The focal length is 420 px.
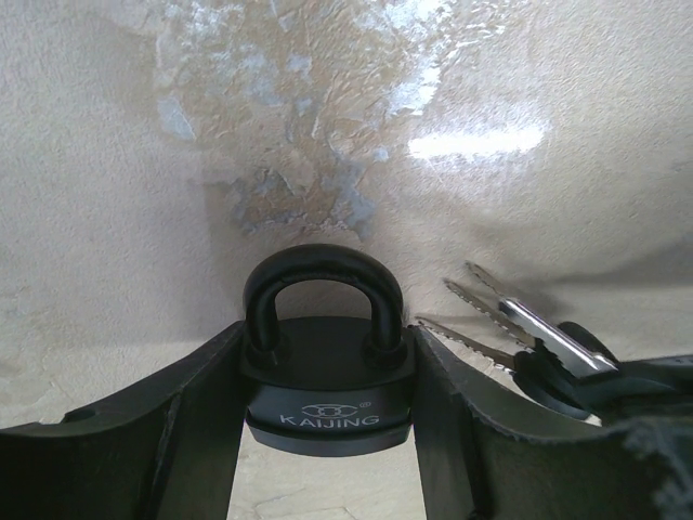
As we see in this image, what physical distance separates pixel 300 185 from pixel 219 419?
6.6cm

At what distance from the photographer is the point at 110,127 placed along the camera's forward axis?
109mm

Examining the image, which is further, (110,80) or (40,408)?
(40,408)

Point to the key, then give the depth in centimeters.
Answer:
(547, 339), 12.4 centimeters

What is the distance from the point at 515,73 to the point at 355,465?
0.178 m

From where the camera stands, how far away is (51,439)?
1.81 inches

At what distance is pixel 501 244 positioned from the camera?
0.139 meters

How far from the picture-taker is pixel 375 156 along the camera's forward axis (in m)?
0.119

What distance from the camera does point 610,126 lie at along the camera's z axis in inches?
4.71

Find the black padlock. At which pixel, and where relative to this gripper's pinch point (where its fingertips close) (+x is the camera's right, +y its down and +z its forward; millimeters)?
(326,381), offset (1, 7, -35)

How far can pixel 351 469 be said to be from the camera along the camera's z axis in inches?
8.02

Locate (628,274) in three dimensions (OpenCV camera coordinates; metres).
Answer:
(0.099, 0.004, 0.151)

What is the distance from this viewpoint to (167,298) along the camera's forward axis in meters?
0.140

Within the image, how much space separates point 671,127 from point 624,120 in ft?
0.052

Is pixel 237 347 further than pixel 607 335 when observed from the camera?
No

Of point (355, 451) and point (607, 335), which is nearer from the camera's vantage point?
point (355, 451)

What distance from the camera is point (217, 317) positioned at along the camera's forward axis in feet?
0.478

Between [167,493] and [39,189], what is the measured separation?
9.2 centimetres

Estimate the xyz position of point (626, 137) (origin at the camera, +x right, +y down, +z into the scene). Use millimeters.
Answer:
(80, -37, 122)
